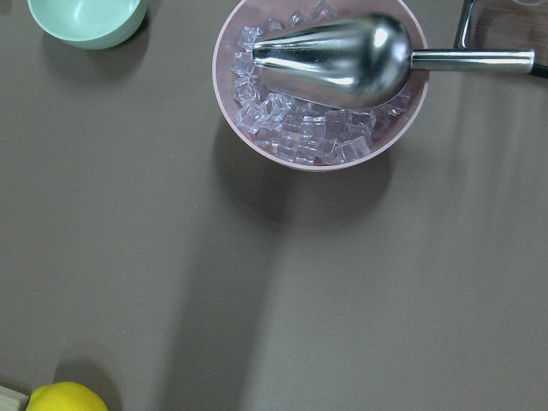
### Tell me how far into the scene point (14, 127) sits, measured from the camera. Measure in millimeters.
469 mm.

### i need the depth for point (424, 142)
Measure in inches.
17.3 in.

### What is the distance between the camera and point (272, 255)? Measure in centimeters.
42.8 cm.

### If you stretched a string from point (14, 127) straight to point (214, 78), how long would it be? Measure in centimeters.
27.6 cm.

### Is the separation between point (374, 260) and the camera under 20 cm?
No.

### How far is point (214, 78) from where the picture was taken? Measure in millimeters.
364 mm.

